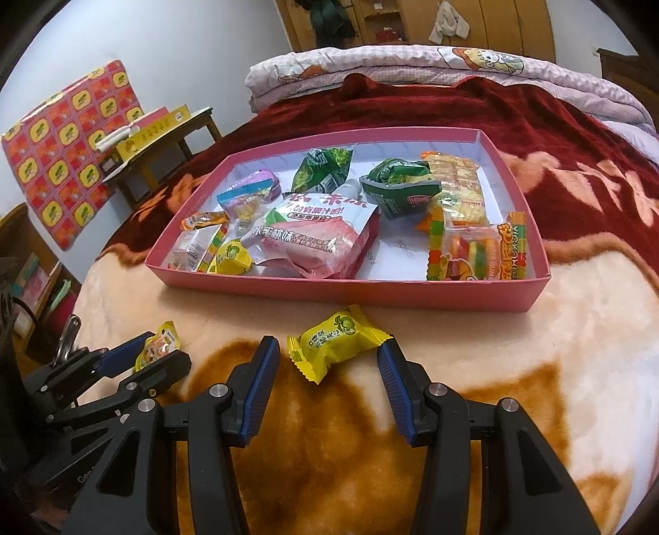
Input: Compare point (x=162, y=373) with point (x=235, y=92): which one is closer to the camera?
Output: Point (x=162, y=373) is nearer.
Input: what is distance of point (x=325, y=337) to the camera
I need it in cm.
Output: Close to 11.7 cm.
Input: is point (x=437, y=75) behind point (x=370, y=273) depth-wise
Output: yes
Input: what is distance of point (x=262, y=207) to the camera
I need it in cm.
Output: I'd estimate 19.6 cm.
Input: I want to know how far point (x=280, y=194) is from the camera. I need it in cm.
Output: 21.8 cm or so.
Input: How far from point (x=370, y=273) is point (x=437, y=75), in cm?
Output: They're about 90.9 cm apart.
